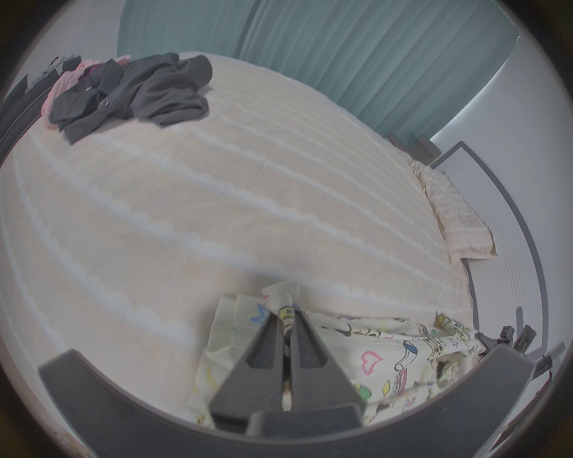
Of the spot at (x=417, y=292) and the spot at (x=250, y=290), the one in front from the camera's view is the spot at (x=250, y=290).
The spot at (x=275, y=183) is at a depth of 8 inches.
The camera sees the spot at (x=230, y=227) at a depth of 6 inches.
